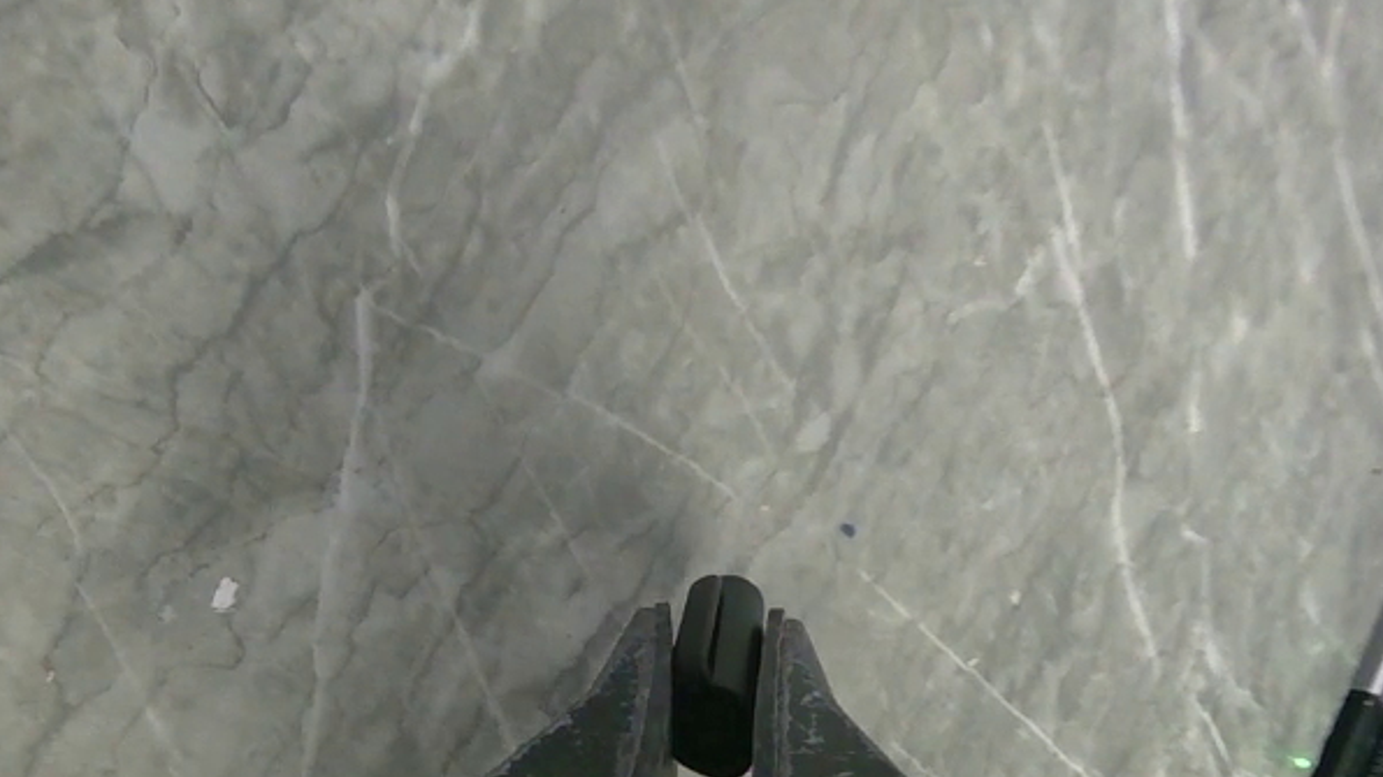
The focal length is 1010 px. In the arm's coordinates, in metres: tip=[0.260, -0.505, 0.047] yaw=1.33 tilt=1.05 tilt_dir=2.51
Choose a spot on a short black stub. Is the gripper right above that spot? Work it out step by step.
Short black stub: at (715, 699)
Going straight down, the gripper lands at: (652, 625)
Offset right in the picture ~ -0.016 m, after correcting for the viewing angle (in raw pixels, the point is right of the landing spot)
Offset up in the picture ~ -0.005 m
Picture right, in the arm's axes = (cos(yaw), sin(yaw)) = (cos(1.33), sin(1.33)) = (0.238, 0.971)
Picture up, in the arm's axes = (-sin(yaw), cos(yaw)) = (-0.971, 0.238)
Move = offset right * picture right + offset up * picture up = -0.016 * (0.238, 0.971) + (-0.005) * (-0.971, 0.238) = (0.001, -0.017) m
Target = tip + move = (0.260, -0.505) + (0.001, -0.017) = (0.261, -0.522) m
Length of the move = sqrt(0.001**2 + (-0.017)**2) = 0.017 m
Lined up (within 0.02 m)? 0.017 < 0.02, so yes
